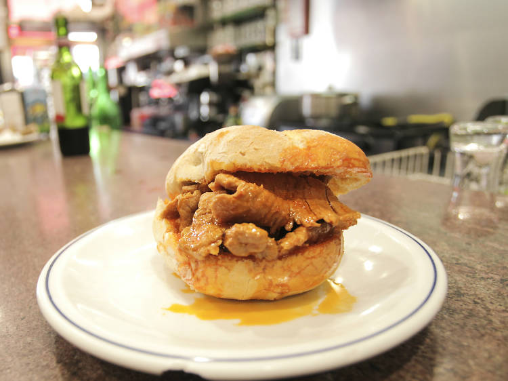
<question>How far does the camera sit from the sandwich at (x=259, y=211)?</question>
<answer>294 mm</answer>
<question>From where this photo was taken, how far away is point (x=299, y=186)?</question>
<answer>317 mm</answer>
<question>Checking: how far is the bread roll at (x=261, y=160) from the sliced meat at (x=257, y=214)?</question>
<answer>30 mm</answer>
